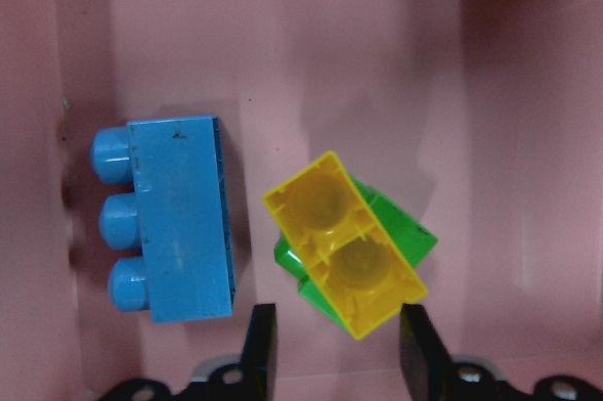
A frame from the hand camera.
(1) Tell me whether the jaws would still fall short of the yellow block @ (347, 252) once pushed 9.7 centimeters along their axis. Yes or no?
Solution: no
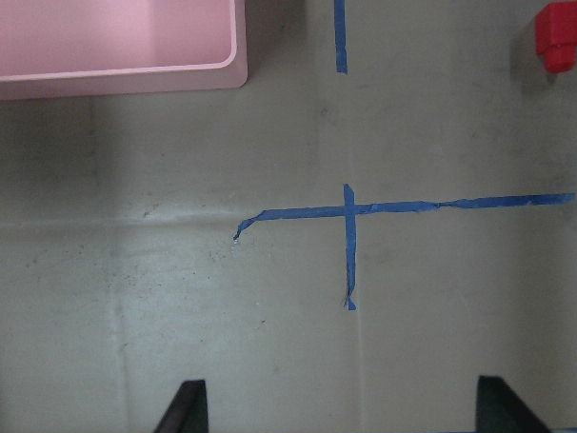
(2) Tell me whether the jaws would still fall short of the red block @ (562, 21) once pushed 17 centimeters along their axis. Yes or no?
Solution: yes
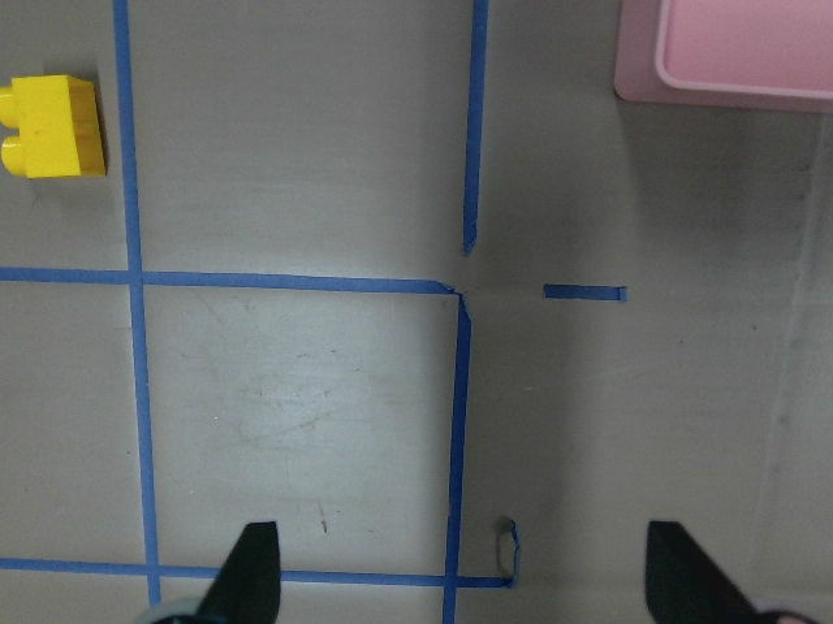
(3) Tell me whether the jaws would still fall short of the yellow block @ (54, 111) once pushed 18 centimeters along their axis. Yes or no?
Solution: yes
